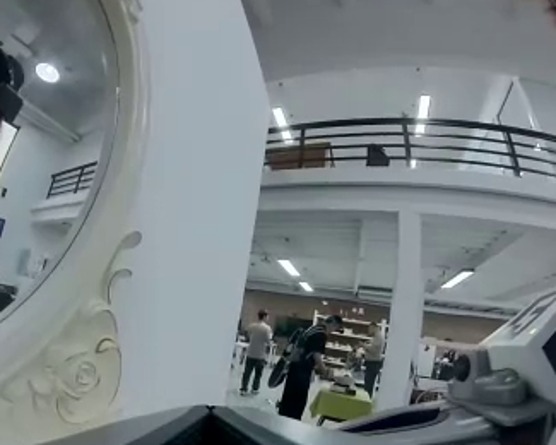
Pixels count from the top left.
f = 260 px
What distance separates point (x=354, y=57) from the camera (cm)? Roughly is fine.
approximately 417 cm

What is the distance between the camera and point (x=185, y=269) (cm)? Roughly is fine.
approximately 52 cm

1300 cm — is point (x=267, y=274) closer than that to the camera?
yes

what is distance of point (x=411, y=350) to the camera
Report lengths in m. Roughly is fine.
approximately 2.08 m

